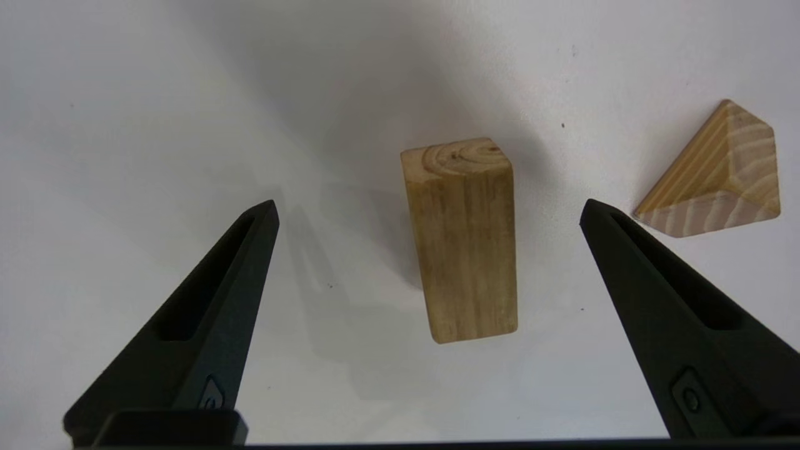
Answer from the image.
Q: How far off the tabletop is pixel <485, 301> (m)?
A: 0.030 m
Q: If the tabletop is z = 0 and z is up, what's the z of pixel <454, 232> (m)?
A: 0.029 m
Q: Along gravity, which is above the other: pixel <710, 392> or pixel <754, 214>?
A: pixel <710, 392>
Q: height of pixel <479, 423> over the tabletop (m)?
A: 0.000 m
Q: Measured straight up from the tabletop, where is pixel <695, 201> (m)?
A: 0.019 m
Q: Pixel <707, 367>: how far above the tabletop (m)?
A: 0.086 m
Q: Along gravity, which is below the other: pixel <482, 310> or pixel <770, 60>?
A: pixel <770, 60>
